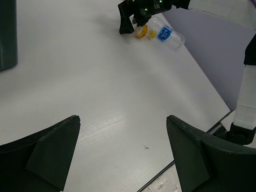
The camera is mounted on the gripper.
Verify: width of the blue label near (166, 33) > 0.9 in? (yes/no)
yes
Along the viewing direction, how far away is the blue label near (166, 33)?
around 0.705 m
